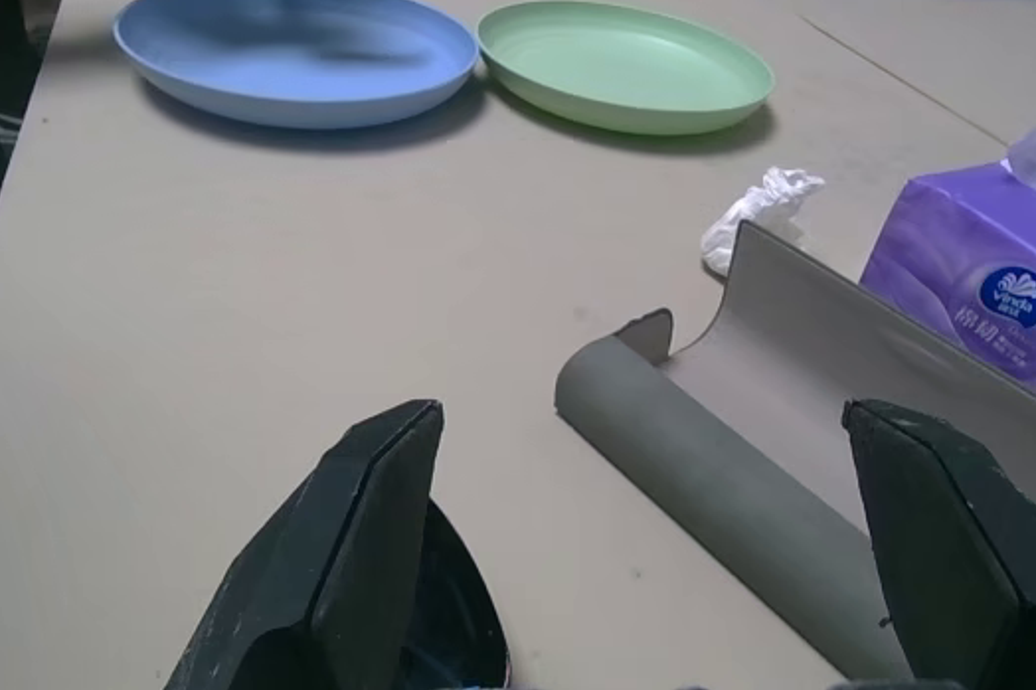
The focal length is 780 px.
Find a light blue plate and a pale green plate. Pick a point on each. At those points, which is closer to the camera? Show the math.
Light blue plate: pixel (289, 54), depth: about 45.9 cm
Pale green plate: pixel (598, 64), depth: about 52.3 cm
Comparison: 45.9 < 52.3
Closer: light blue plate
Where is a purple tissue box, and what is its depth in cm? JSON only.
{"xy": [1029, 283], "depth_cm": 27.6}
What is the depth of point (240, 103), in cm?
36.9
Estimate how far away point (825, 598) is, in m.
0.195
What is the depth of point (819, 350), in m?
0.272
